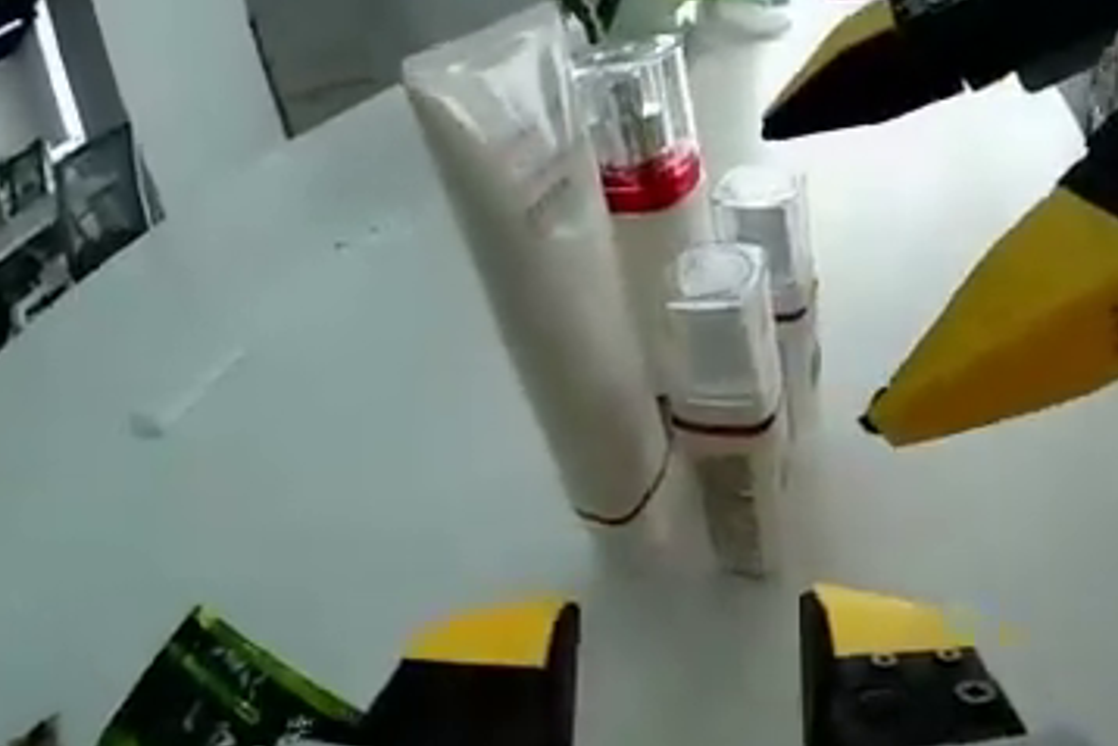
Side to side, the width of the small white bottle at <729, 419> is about 29 mm.
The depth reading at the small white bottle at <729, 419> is 170 mm.
